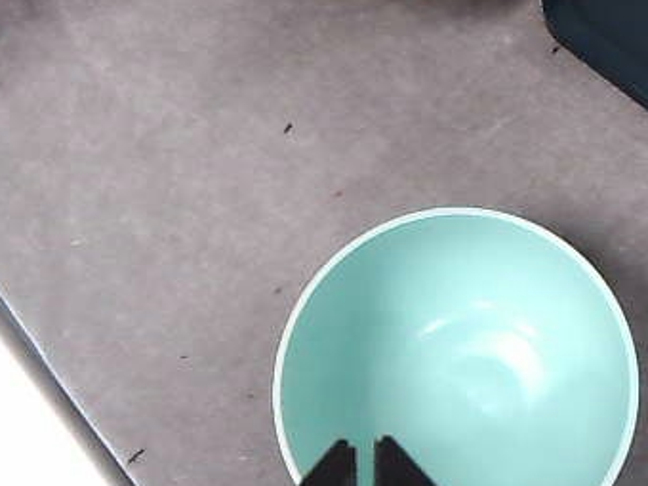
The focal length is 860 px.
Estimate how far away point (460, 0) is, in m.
0.385
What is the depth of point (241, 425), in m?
0.354
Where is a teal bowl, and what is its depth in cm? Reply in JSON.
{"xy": [456, 332], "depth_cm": 33.8}
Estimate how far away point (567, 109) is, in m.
0.354
